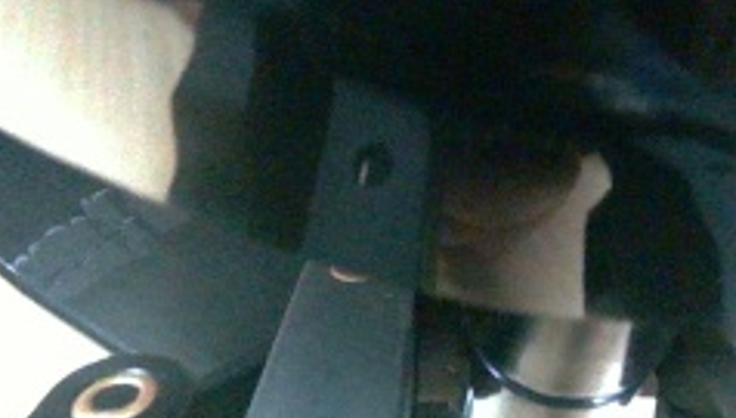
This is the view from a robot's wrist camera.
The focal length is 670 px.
estimated 3D distance, the spot at pixel (347, 345) to the spot at pixel (555, 370): 27 millimetres
camera range to the spot at pixel (347, 345): 69 millimetres
line length the spot at pixel (298, 404) to the spot at pixel (313, 379): 3 millimetres
depth to the spot at pixel (555, 370): 80 millimetres
the spot at pixel (298, 404) depth: 63 millimetres
distance from camera to the spot at pixel (313, 379): 66 millimetres
